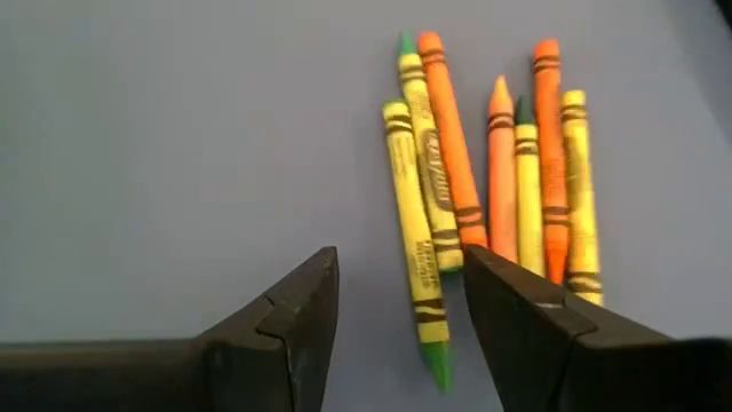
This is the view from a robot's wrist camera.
Prompt: Work out the camera-relative left/right, up/down and forward/back move that takes the yellow-green crayon at pixel (430, 314) to the spot where the orange crayon at pixel (474, 235) is. A rough figure will do.
Response: Right: 1 cm, up: 2 cm and forward: 1 cm

Prompt: From the yellow crayon at pixel (436, 187), is the gripper toward the left or right edge of the image?
Response: Left

Prompt: Which vertical direction in the frame gets the yellow crayon at pixel (436, 187) over to the yellow-green crayon at pixel (430, 314)?
Response: Down

